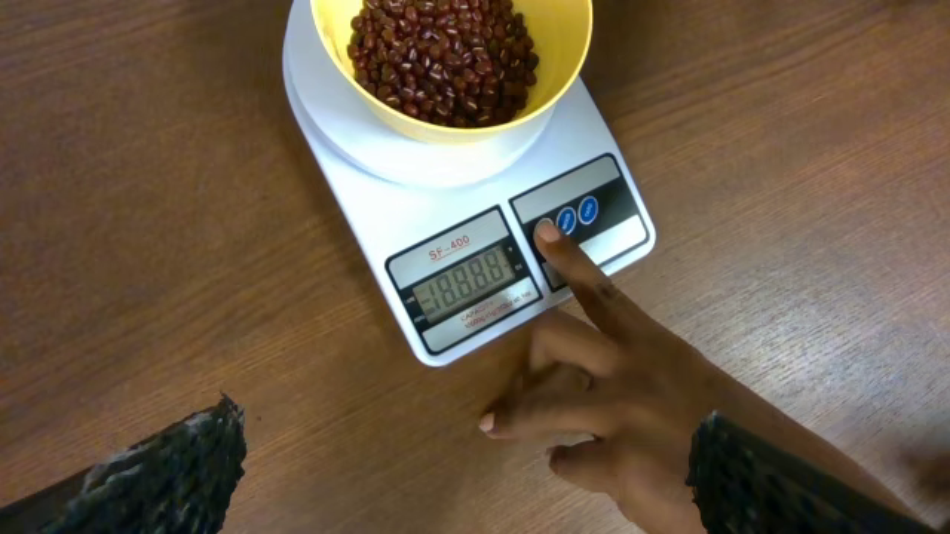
Q1. Estimate the distance between the camera and the pale-yellow bowl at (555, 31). Answer in centimetres.
A1. About 23.3 centimeters

Q2. How far is it, along the gripper's heading, from the fingertips to the white scale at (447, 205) (centimetres)?
A2. About 16.9 centimeters

Q3. Tell me if the tool tip is pointed at the pale-yellow bowl with no more than 5 centimeters of miss.
A3. Nope

Q4. which way to nudge the arm for the white scale, left or right
A4. Left

